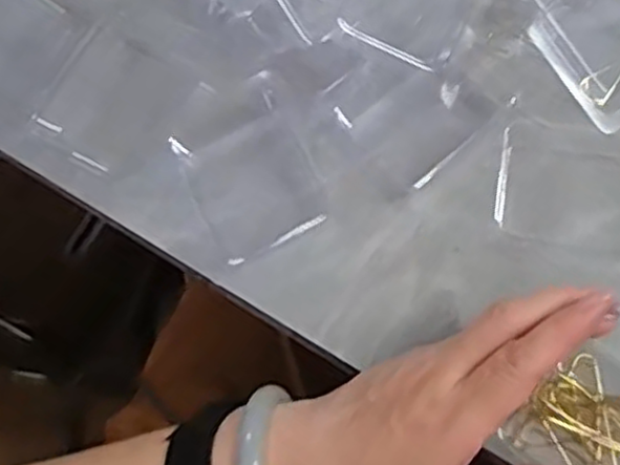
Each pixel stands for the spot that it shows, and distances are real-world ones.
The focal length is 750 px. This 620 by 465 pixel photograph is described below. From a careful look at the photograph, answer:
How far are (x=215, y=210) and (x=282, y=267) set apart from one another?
47 millimetres

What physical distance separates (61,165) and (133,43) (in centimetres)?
8.3

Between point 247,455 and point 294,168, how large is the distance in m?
0.144

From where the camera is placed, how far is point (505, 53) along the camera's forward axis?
390mm

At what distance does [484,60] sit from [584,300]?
0.525ft

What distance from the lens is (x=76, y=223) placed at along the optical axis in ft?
3.294

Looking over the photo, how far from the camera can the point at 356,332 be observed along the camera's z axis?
14.41 inches

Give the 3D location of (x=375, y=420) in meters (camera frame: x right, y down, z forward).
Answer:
(0.028, 0.075, 0.305)

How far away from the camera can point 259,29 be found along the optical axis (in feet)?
1.291

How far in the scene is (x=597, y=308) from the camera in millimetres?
277

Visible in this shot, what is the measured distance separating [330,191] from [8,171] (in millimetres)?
548

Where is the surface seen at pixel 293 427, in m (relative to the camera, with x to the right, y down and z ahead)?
(-0.005, 0.082, 0.326)

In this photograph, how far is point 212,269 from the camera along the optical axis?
1.278ft

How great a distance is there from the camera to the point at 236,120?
40.0 cm

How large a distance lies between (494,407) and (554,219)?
4.54 inches

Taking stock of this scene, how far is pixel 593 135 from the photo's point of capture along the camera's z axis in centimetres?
36.2

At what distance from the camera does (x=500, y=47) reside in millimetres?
390

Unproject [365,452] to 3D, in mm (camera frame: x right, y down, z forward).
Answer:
(23, 86, 298)
